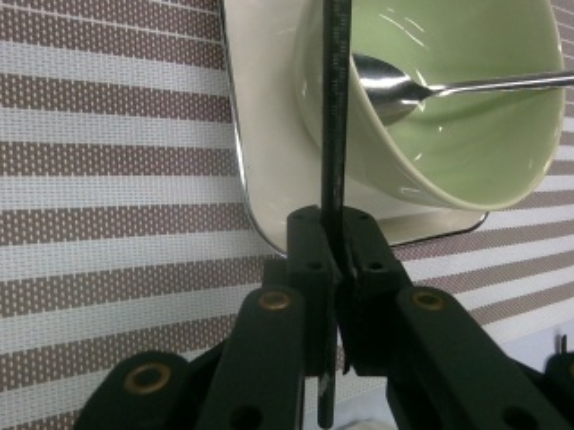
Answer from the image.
The point at (404, 171) has a depth from the camera of 12.1 cm.
Of the point at (69, 206) and the point at (465, 74), the one in front from the camera's view is the point at (69, 206).
The distance separating the point at (465, 74) and the point at (402, 95) is roughly 4.8 cm.
The point at (112, 203) is at a depth of 13.9 cm.
The depth of the point at (402, 95) is 16.6 cm.
The point at (165, 137) is at a depth of 15.0 cm.
The point at (280, 94) appears at a camera distance of 17.2 cm.
